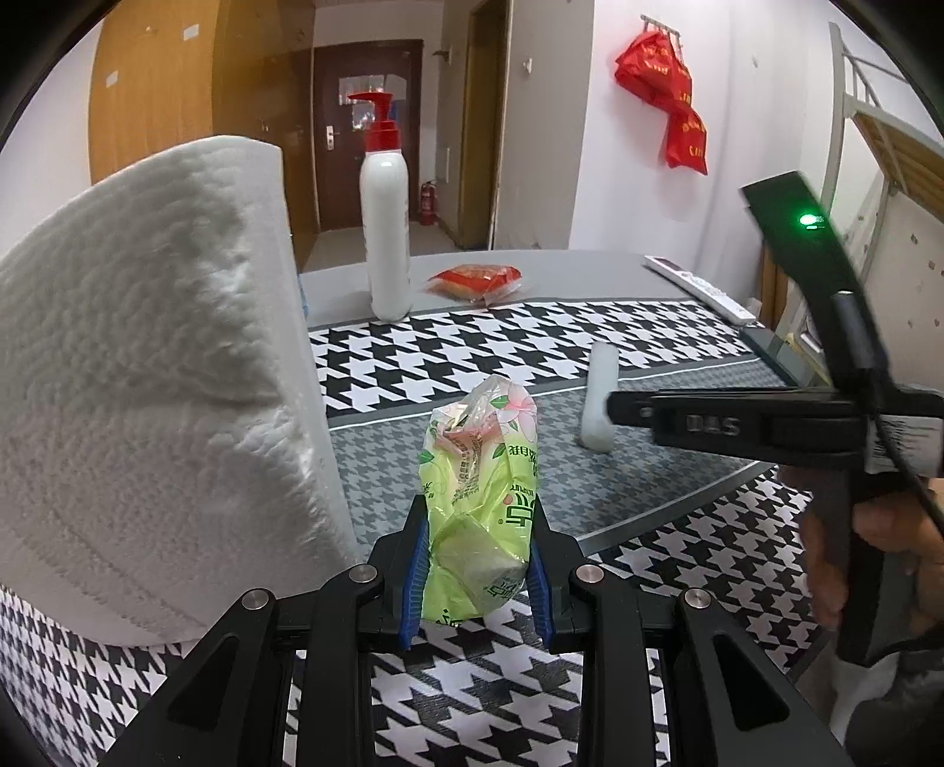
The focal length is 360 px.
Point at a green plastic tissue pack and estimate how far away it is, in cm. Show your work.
Pixel: (479, 446)
Edge pixels: (426, 500), (535, 500)
Size in the image = 535 - 426 = 109 px
Physical size ≈ 3.4 cm
Distance from the camera = focal length · physical size / size in the image = 360 · 3.4 / 109 = 11.2 cm
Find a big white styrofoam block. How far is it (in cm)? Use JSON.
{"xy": [169, 469], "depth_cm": 5.1}
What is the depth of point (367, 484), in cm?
18.2
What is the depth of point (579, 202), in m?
1.143
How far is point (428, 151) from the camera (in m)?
2.908
